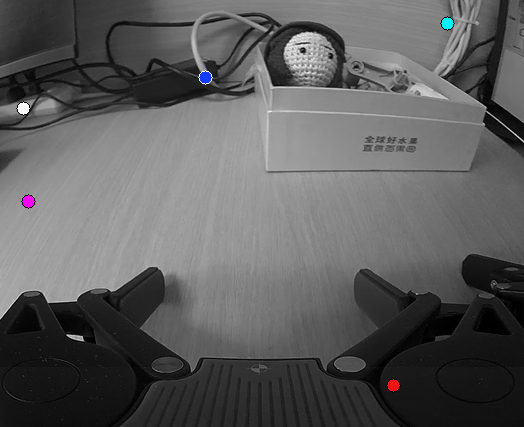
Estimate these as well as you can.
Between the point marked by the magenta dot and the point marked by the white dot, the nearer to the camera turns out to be the point marked by the magenta dot.
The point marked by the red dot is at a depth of 5.4 centimeters.
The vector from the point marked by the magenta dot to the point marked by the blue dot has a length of 22.5 centimeters.
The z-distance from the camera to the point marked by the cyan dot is 33.1 centimeters.
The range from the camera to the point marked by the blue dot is 31.7 centimeters.
